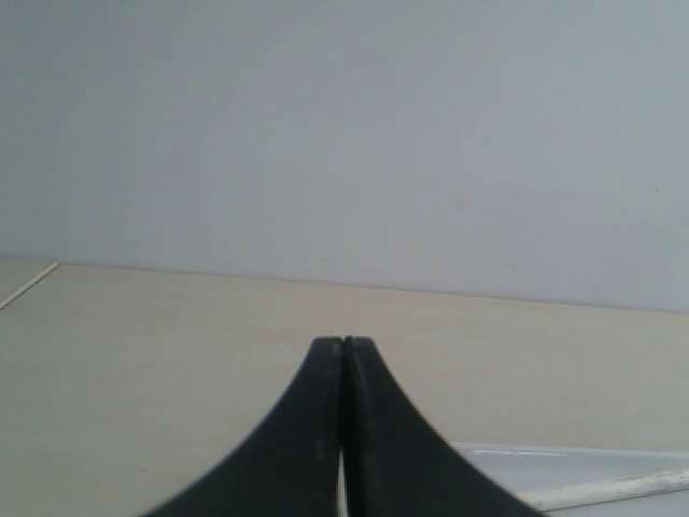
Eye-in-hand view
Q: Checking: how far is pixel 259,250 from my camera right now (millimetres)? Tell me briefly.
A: Pixel 259,250 sits 689 mm from the camera.
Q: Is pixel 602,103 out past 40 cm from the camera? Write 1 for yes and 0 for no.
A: 1
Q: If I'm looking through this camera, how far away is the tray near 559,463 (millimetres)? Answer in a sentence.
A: The distance between the lens and the tray near 559,463 is 421 mm.
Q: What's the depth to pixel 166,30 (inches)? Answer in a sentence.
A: Seen from the camera, pixel 166,30 lies at a depth of 23.0 in.
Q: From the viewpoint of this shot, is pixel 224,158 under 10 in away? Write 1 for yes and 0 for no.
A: 0
